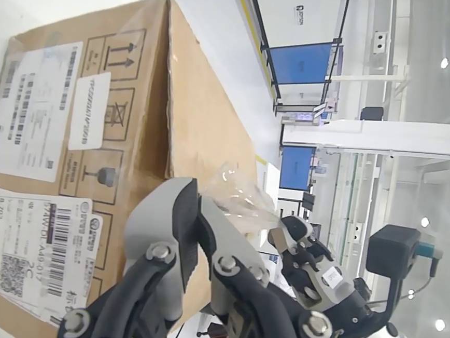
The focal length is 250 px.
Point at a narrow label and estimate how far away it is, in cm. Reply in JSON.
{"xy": [92, 111], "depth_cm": 15.7}
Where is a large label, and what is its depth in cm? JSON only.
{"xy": [31, 104], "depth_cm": 18.3}
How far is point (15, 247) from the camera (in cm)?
17.2
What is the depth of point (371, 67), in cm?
482.9
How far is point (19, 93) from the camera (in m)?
0.191
